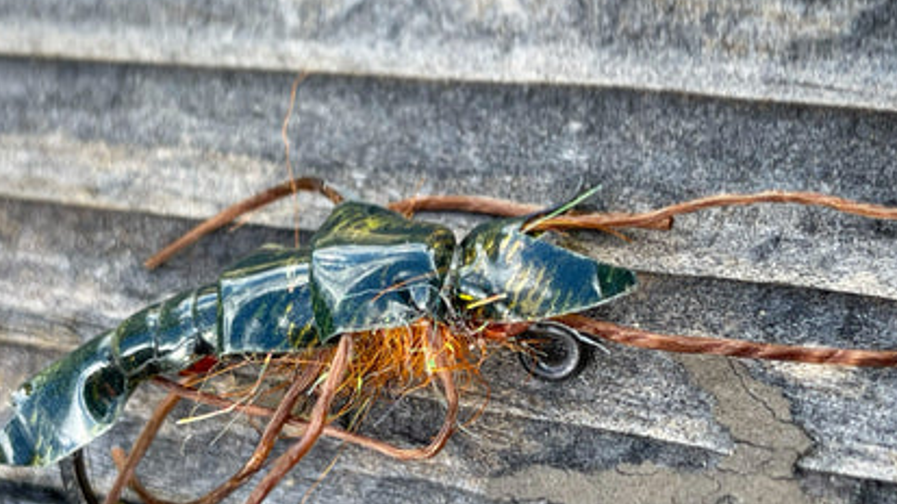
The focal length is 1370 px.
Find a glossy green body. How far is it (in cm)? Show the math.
Position in the image: (305, 311)
Edge pixels: (14, 398), (630, 272)
Size in the image = √((630 - 14)² + (398 - 272)²) = 629 px
Physical size ≈ 2.8 cm
Depth = focal length · physical size / size in the image = 1370 · 2.8 / 629 = 6.1 cm
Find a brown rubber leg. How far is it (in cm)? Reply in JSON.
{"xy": [748, 198], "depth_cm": 6.0}
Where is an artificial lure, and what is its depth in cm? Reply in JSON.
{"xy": [361, 335], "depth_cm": 6.2}
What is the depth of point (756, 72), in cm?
6.3
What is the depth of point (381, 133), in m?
0.07
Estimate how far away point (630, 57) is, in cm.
6.4
